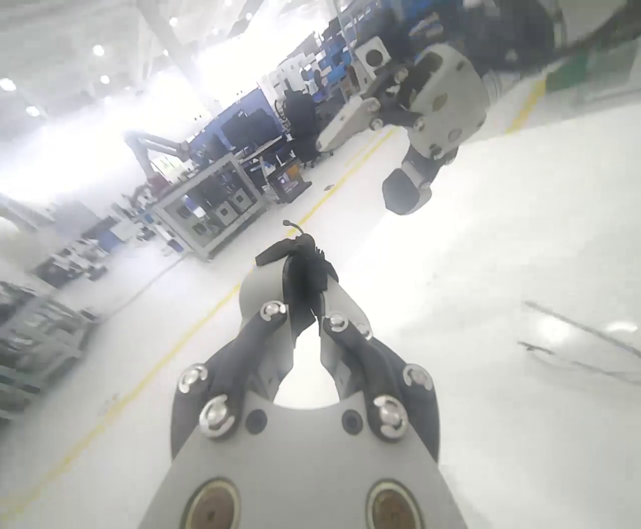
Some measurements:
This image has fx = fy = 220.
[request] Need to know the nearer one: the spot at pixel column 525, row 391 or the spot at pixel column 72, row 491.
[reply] the spot at pixel column 525, row 391
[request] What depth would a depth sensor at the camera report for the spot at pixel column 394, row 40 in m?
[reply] 0.21 m
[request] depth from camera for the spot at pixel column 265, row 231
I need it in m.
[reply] 2.79 m
